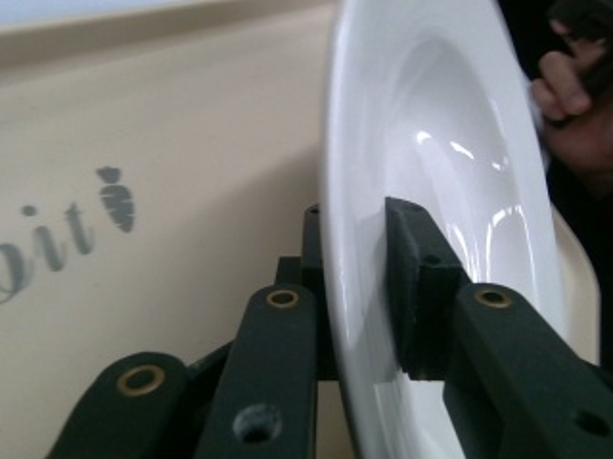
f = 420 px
Please verify whether the lens is less than 60 cm from the surface at (592, 44).
Yes.
If I'm looking through this camera, how far away is the surface at (558, 115)? No need to be exact.
36 cm.
Distance of the surface at (263, 282) from the lens? No need to be exact.
14 cm.
If I'm looking through this camera, how far away is the surface at (37, 171)? No need to be exact.
11 cm.
What's the distance between the surface at (43, 121) and the surface at (249, 182)? No need to be exact.
6 cm.
The surface at (43, 121) or the surface at (249, 182), which one's closer?
The surface at (43, 121).
How far from the camera would you say the surface at (271, 203) is? No need to be exact.
15 cm.
Give an estimate of the distance between the surface at (271, 203) and the surface at (263, 282). No need to be exact.
3 cm.
